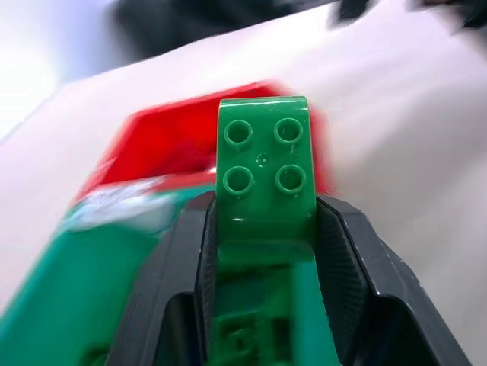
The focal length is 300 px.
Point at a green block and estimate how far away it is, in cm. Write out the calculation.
Pixel: (266, 201)
Opposite edges: (262, 98), (268, 264)
Span in pixels = √((268 − 262)² + (264 − 98)²) = 166 px
Physical span ≈ 5.3 cm
Depth = focal length × physical span / span in pixels = 300 × 5.3 / 166 = 9.6 cm
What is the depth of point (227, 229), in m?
0.089
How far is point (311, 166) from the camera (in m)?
0.089
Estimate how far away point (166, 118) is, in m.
0.282
